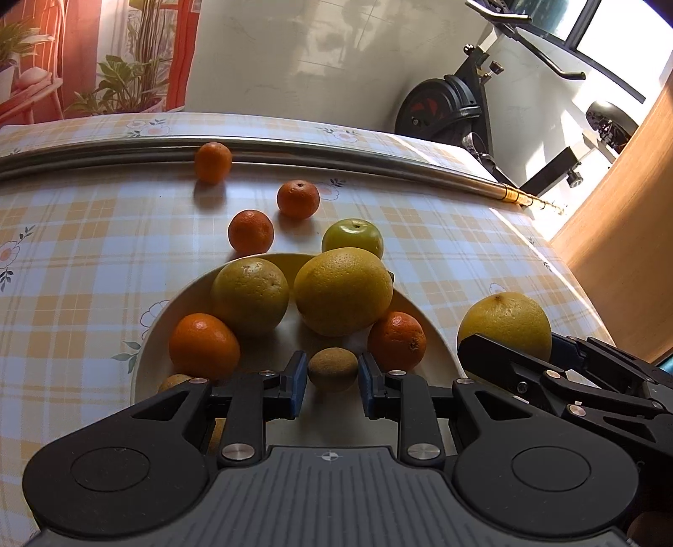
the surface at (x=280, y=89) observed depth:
121 cm
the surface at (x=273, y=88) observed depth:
119 cm
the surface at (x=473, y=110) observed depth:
95 cm
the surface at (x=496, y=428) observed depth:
6 cm
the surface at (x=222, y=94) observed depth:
112 cm
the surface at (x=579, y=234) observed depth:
43 cm
